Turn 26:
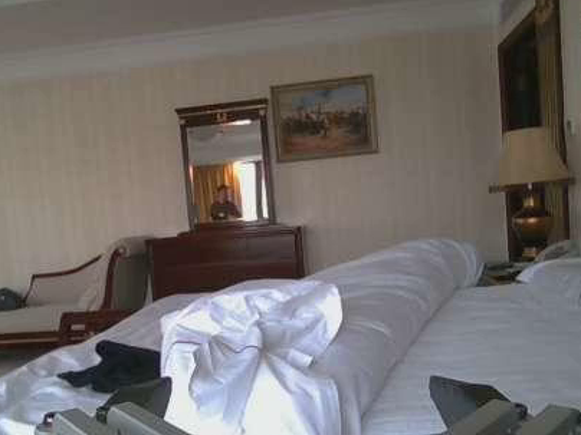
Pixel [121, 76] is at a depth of 464 centimeters.
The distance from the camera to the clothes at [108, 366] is 120 centimeters.
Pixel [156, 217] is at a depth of 463 centimeters.
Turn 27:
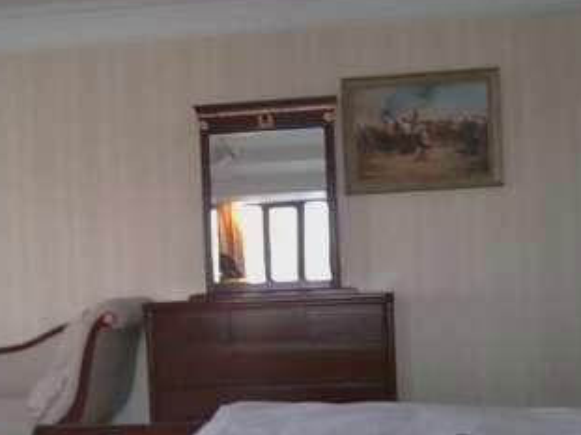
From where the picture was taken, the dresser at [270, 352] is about 335 centimeters away.
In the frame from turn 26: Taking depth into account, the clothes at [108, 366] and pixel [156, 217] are 352 centimeters apart.
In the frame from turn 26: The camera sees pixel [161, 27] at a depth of 441 centimeters.
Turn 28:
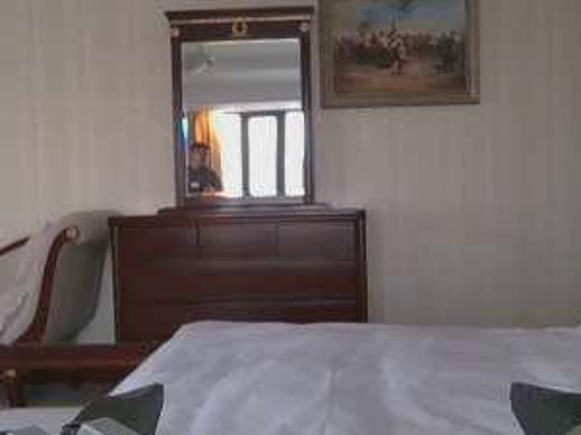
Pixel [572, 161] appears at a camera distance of 384 centimeters.
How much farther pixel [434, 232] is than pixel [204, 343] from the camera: 212 centimeters.
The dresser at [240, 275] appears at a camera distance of 344 centimeters.
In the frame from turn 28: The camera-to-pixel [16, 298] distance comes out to 333 centimeters.
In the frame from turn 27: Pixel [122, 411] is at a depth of 362 centimeters.
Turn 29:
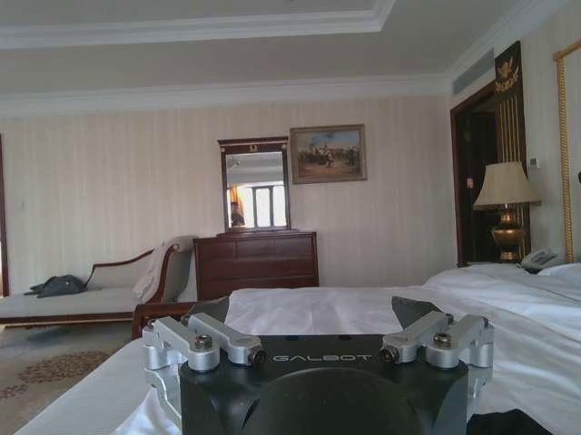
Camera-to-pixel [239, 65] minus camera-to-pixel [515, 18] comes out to 66 centimeters.
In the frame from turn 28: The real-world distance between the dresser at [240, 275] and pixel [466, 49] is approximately 161 centimeters.
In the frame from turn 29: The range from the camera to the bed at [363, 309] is 136 centimeters.
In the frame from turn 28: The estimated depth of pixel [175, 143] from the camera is 386 centimeters.
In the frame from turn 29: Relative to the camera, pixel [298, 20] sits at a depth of 282 centimeters.
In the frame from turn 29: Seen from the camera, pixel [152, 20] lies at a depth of 273 centimeters.
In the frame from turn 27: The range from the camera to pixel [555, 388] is 372 centimeters.
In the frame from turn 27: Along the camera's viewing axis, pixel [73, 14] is 400 centimeters out.
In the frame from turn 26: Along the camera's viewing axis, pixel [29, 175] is 471 centimeters out.
